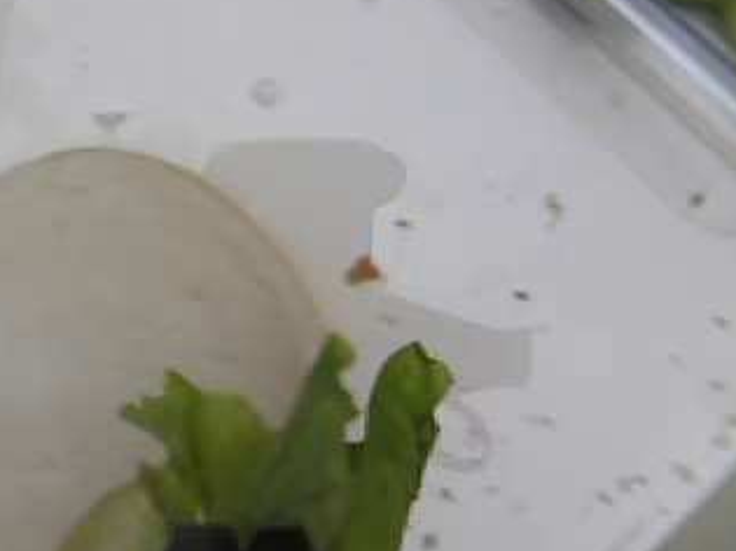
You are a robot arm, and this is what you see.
**Which is closer to where the photo was taken from, the point at (253,117) or the point at (660,12)?**
the point at (660,12)

**Tell me the distance between the camera and the point at (134,388). Answer in mm. No need to be exact.**
218 millimeters

**Could you estimate how far the point at (339,38) is from the camera in mm? No need to be exact.**
227 millimeters

**Of the point at (64,526) and the point at (183,535), which is a longer way from the camera?**
the point at (64,526)

**is the camera less than 100 millimeters away from the point at (410,297)
Return a boolean.**
false

